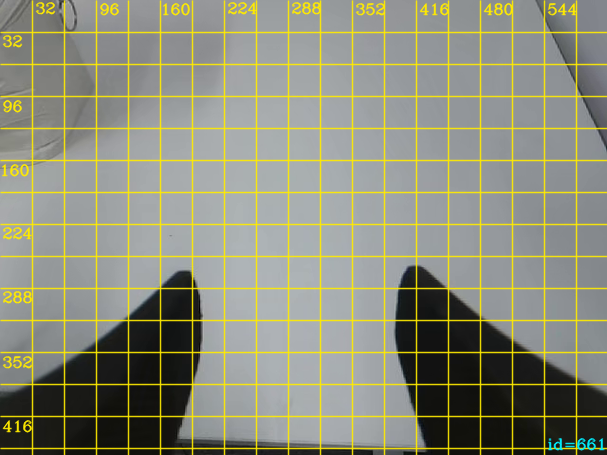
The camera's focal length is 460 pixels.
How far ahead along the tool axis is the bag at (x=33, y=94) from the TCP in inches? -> ~11.3 in
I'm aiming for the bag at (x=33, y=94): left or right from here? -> Left
